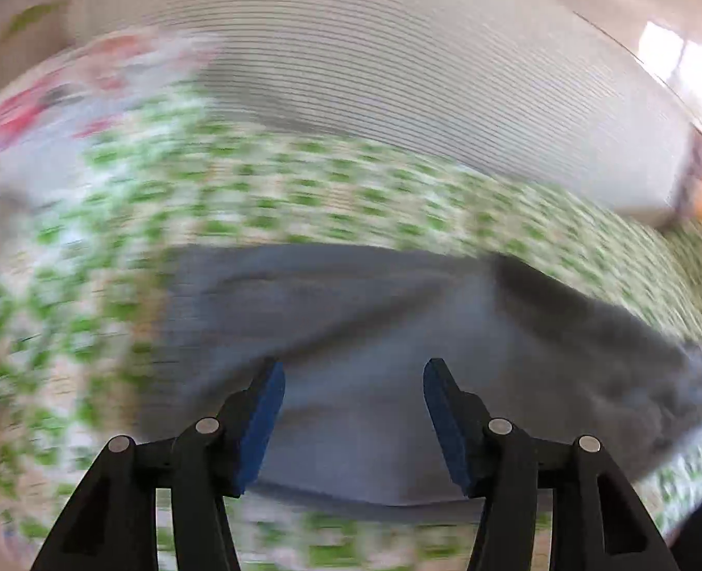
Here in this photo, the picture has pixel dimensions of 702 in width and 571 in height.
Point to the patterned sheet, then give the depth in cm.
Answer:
(305, 180), 36.7 cm

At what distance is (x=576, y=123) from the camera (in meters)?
0.420

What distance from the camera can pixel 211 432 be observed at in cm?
7.2

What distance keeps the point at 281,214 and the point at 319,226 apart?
0.141 ft

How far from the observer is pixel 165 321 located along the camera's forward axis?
238mm

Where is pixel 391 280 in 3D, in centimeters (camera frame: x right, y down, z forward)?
(3.7, -0.5, 29.5)

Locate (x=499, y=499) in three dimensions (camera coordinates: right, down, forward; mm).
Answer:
(31, 46, 51)

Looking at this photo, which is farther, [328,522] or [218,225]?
[218,225]

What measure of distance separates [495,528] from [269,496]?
189 millimetres

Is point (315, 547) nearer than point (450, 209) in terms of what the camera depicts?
Yes

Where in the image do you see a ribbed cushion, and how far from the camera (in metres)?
(409,61), 0.385 metres

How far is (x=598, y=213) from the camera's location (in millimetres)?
478

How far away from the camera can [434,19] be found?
0.334 meters

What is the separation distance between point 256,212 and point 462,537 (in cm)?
36.3

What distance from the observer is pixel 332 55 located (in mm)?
384

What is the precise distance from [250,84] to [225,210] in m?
0.255

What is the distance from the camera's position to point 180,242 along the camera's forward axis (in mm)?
288

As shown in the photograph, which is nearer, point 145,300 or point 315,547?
point 315,547

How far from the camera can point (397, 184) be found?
0.392 metres

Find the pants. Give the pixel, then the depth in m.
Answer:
[357, 325], 0.260 m
